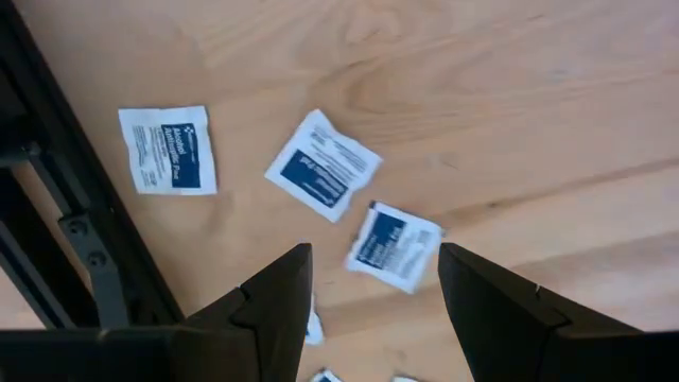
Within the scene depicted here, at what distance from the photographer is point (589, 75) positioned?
16.9 centimetres

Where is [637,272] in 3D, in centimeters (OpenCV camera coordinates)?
(18.2, 4.8, 20.9)

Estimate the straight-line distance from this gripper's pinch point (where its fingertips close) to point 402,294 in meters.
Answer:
0.121

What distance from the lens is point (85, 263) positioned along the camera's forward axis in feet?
0.608

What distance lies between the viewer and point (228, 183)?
194 millimetres

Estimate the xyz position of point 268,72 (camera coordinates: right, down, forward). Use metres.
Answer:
(-0.037, -0.061, 0.172)

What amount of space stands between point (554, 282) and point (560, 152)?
85mm

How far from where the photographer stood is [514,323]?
6.6 centimetres

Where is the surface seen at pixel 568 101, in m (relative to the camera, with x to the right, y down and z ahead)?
(0.115, -0.048, 0.174)

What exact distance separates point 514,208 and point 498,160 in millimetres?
31

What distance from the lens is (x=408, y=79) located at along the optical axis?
0.564 feet

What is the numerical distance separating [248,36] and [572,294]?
243 millimetres

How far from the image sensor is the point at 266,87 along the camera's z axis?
0.175 metres

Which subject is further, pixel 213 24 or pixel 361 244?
pixel 361 244

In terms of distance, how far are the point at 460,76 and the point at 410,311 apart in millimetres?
145

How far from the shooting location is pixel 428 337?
0.231m

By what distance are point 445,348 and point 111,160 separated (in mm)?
239

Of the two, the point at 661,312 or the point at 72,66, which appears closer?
the point at 72,66

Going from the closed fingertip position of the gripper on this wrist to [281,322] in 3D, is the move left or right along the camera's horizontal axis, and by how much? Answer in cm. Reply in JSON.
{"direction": "left", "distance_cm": 2.3}

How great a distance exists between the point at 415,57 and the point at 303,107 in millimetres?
61

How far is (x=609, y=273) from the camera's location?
21.0 centimetres

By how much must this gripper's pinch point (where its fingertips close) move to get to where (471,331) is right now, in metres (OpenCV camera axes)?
(0.022, 0.015, -0.025)

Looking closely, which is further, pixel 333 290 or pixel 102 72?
pixel 333 290

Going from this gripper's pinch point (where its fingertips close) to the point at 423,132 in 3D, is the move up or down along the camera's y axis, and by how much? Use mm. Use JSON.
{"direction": "up", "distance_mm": 52}

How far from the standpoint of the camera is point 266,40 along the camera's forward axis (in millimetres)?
167
